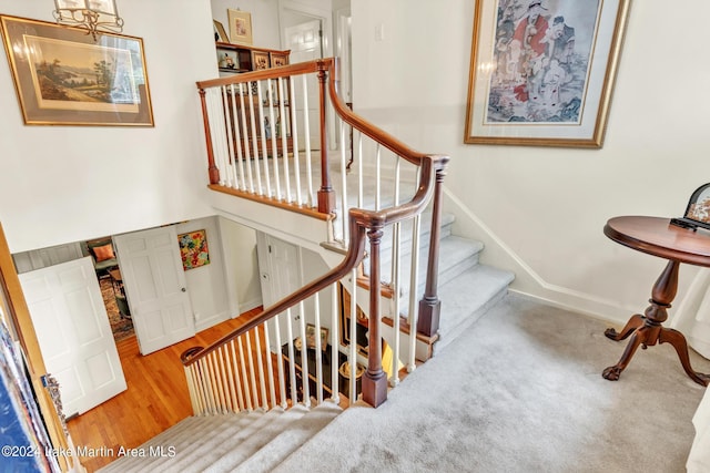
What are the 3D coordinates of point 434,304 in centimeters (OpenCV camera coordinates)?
(42, 36, 180)

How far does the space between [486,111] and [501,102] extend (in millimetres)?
123

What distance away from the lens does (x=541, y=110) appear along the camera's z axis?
2305mm

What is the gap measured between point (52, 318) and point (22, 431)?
161 inches

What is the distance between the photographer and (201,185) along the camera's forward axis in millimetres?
3580

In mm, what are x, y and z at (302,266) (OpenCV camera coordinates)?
(-765, 435, 4984)

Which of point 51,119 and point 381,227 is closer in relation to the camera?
point 381,227

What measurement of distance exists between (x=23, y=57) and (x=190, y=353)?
2.54 meters

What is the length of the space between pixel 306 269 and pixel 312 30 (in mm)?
3500

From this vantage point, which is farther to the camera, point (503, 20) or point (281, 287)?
point (281, 287)

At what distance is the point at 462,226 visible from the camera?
9.52 ft

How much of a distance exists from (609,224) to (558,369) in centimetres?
80

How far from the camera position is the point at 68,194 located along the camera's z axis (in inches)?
112

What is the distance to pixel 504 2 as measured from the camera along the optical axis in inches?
91.2

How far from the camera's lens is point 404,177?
3.32 m

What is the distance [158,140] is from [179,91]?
506 mm

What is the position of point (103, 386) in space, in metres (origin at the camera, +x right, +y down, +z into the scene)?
(-3.06, 1.82, 4.18)

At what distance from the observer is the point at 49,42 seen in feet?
8.50

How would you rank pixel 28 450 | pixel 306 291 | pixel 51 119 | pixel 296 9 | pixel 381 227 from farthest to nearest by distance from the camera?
pixel 296 9 > pixel 51 119 > pixel 306 291 > pixel 381 227 > pixel 28 450

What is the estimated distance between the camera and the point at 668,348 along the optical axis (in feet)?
6.65

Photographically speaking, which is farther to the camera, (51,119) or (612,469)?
(51,119)

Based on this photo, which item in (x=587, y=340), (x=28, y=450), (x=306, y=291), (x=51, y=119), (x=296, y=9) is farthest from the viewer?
(x=296, y=9)

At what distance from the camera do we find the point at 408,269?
2.29 metres
